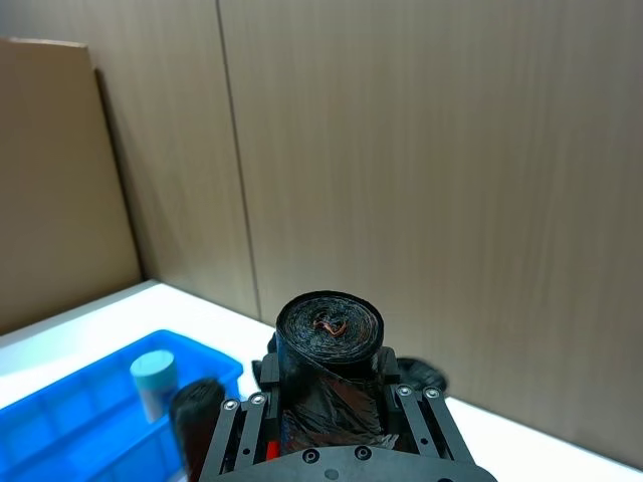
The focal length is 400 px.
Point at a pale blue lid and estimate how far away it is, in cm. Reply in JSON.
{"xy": [153, 371], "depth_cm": 45.3}
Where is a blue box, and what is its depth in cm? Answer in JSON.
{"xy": [81, 429], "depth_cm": 48.1}
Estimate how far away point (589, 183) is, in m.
0.345
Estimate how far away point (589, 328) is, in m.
0.378
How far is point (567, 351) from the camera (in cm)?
39.7
